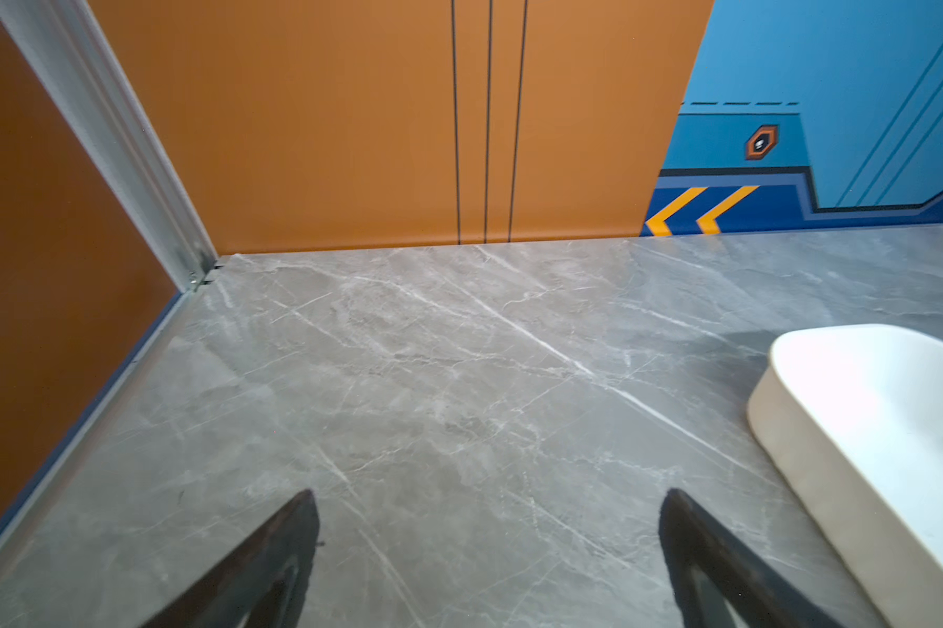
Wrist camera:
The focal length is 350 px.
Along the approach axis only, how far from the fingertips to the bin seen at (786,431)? approximately 12.0 cm
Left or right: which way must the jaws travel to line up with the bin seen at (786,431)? right
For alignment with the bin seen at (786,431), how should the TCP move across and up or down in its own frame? right: 20.5 cm / down: 9.3 cm
